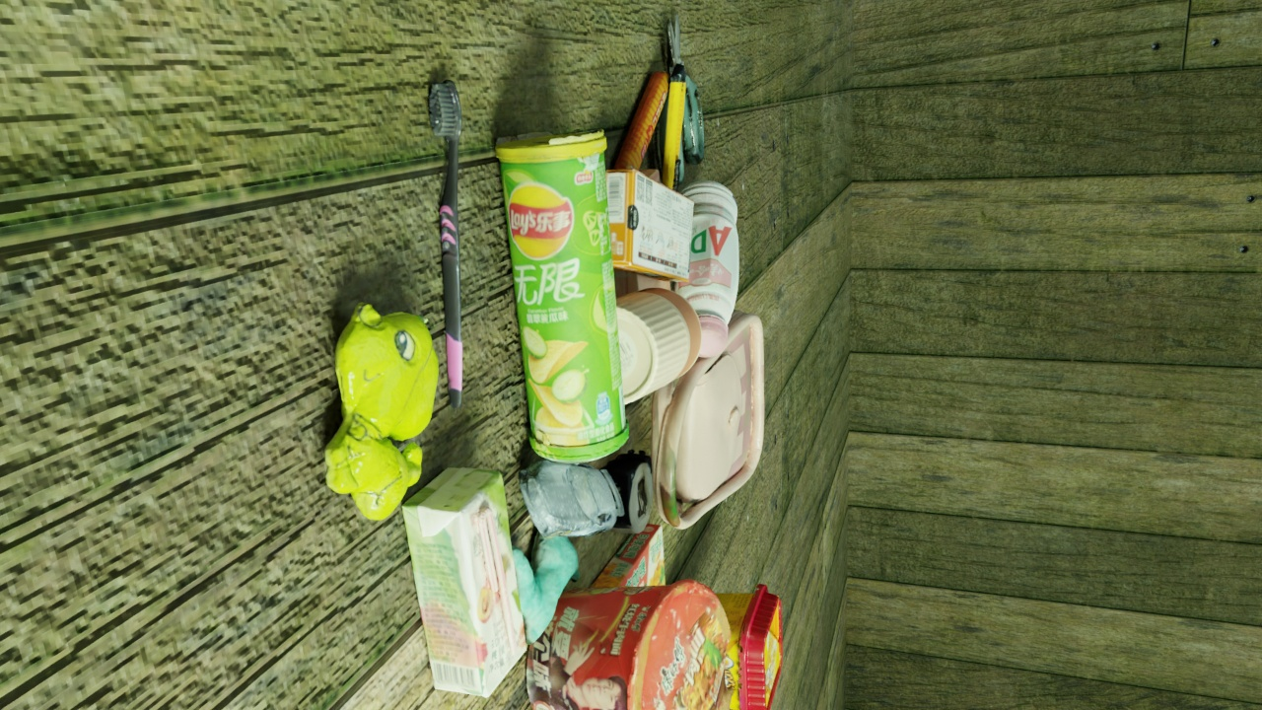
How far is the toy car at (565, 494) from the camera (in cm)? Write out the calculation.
Opposite edges: (522, 497), (621, 497)
True size parallel to the image plane: about 7.2 cm
Size in the image = 621 - 522 = 99 px
Focal length: about 900 px
Distance = focal length * true size / size in the image = 900 * 7.2 / 99 = 65.5 cm
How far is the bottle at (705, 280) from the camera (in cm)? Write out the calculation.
Opposite edges: (712, 181), (705, 357)
True size parallel to the image plane: about 17.3 cm
Size in the image = sqrt((712 - 705)^2 + (357 - 181)^2) = 176 px
Distance = focal length * true size / size in the image = 900 * 17.3 / 176 = 88.5 cm
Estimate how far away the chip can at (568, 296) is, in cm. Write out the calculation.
Opposite edges: (549, 134), (575, 463)
True size parallel to the image plane: about 22.2 cm
Size in the image = sqrt((575 - 549)^2 + (463 - 134)^2) = 330 px
Distance = focal length * true size / size in the image = 900 * 22.2 / 330 = 60.5 cm
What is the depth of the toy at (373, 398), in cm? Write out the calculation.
Opposite edges: (394, 312), (372, 520)
True size parallel to the image plane: about 10.5 cm
Size in the image = sqrt((394 - 372)^2 + (520 - 312)^2) = 209 px
Distance = focal length * true size / size in the image = 900 * 10.5 / 209 = 45.2 cm
